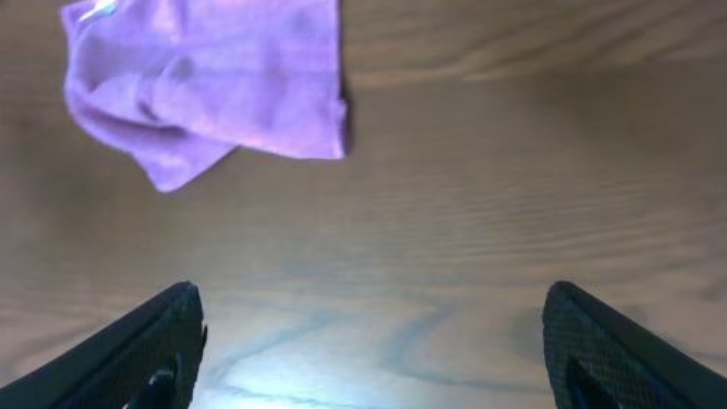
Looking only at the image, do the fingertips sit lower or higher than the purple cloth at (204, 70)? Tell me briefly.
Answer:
The fingertips are lower in the image.
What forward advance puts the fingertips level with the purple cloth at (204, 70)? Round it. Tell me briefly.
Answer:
Close to 31 centimetres.
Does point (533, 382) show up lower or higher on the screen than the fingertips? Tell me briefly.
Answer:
Point (533, 382) is lower in the image.
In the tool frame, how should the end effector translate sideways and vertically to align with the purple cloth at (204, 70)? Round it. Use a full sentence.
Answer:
It's 14 centimetres to the left and 3 centimetres down in the gripper's frame.
